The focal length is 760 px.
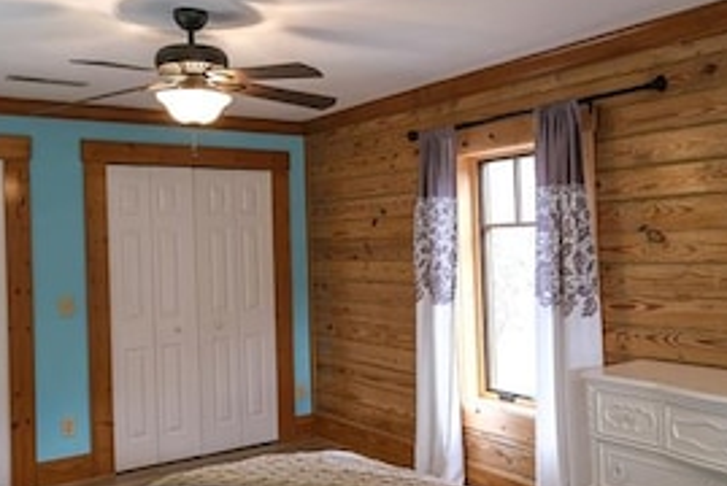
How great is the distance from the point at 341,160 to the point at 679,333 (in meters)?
2.79

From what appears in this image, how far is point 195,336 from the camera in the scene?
5.32 m

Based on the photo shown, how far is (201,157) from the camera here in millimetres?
5318

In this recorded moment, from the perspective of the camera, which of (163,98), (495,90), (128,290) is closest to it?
(163,98)

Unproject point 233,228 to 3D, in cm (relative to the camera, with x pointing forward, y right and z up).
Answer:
(545, -90, 11)

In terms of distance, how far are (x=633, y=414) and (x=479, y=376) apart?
5.27 feet

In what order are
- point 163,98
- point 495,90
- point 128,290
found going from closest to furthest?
point 163,98 < point 495,90 < point 128,290

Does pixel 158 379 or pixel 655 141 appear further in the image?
pixel 158 379

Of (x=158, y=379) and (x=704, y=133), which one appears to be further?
(x=158, y=379)

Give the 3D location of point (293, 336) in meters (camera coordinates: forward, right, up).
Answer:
(5.65, -0.50, -0.68)

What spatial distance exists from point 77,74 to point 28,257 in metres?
1.34

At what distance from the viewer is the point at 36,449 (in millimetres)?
4768

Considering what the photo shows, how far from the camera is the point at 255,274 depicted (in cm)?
553

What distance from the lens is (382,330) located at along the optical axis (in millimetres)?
5023

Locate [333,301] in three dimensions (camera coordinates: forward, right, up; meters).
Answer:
(5.52, -0.20, -0.42)

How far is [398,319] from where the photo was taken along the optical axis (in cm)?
487

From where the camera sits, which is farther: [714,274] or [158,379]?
[158,379]

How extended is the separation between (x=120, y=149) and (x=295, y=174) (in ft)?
4.07

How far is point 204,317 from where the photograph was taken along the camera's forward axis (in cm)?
534

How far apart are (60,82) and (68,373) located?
1927 millimetres

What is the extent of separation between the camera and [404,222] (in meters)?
4.77

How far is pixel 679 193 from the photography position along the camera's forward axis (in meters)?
3.18

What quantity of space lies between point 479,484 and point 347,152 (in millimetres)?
2352
